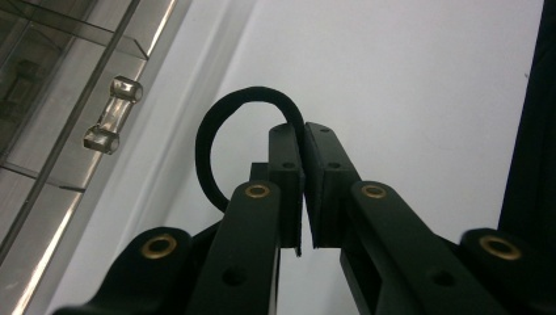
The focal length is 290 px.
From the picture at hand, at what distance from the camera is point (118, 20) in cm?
18.8

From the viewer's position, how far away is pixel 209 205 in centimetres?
15.8

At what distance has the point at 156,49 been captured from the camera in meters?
0.18

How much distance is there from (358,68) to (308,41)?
0.120ft

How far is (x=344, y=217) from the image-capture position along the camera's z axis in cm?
8.1

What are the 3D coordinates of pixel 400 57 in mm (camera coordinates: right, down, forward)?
(78, -64, 180)

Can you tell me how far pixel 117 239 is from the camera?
15.5cm

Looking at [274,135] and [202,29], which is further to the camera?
[202,29]

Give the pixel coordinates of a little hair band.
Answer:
[217,148]

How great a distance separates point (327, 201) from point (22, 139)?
0.19 metres

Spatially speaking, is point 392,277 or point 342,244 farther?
point 342,244

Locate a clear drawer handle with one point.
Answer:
(113, 114)

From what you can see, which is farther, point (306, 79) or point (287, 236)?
point (306, 79)

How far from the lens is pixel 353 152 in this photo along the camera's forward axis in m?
0.17

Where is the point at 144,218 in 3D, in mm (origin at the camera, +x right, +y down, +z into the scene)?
(-74, 34, 157)

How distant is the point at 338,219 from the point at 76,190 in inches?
6.05

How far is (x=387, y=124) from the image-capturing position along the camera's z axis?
0.17 metres

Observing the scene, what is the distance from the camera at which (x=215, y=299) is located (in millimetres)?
45

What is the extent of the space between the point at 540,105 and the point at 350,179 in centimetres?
16.9
